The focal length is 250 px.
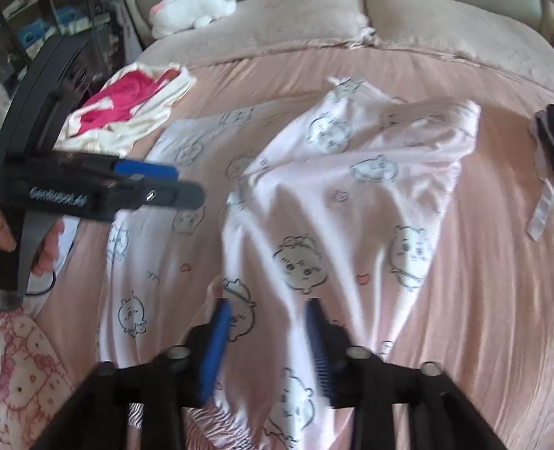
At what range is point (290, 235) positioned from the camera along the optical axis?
0.168 metres

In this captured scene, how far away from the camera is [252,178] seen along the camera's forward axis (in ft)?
0.623

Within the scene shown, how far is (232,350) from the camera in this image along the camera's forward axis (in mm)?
134

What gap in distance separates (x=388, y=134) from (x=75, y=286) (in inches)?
14.35

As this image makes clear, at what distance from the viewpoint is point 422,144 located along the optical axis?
17.5cm

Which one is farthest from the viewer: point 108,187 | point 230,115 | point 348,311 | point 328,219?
point 230,115

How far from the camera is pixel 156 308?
0.576 ft

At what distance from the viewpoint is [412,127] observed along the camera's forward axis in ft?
0.598

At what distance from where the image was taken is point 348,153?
7.44 inches

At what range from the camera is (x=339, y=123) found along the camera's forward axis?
0.207 metres

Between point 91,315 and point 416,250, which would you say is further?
point 91,315

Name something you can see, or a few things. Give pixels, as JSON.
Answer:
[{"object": "white plush toy", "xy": [197, 7]}]

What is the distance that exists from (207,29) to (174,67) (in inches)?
8.77

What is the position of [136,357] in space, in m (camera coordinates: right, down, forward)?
(-0.110, 0.103, 0.154)

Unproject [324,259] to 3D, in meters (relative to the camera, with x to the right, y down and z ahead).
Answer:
(0.030, 0.021, 0.154)

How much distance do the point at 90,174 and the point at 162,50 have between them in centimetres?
64.8

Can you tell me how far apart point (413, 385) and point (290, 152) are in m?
0.185
